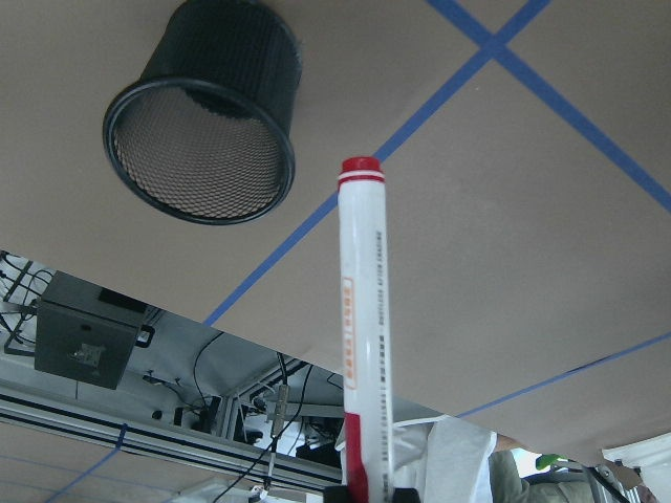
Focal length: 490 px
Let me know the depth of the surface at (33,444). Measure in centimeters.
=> Somewhere near 102.4 cm.
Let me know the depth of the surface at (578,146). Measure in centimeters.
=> Somewhere near 34.2 cm.
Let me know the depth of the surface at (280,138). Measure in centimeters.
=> Somewhere near 22.0 cm.
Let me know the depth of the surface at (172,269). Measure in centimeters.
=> Somewhere near 47.5 cm.
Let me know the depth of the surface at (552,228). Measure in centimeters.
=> Somewhere near 40.9 cm.
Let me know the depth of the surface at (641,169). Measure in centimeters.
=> Somewhere near 35.5 cm.
